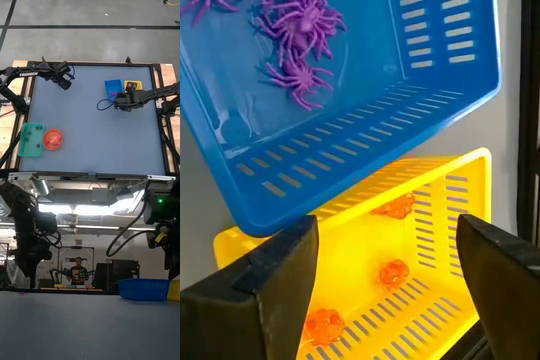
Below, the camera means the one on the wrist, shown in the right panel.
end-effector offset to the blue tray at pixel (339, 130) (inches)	left by 0.7, up by 0.9, forward by 2.3
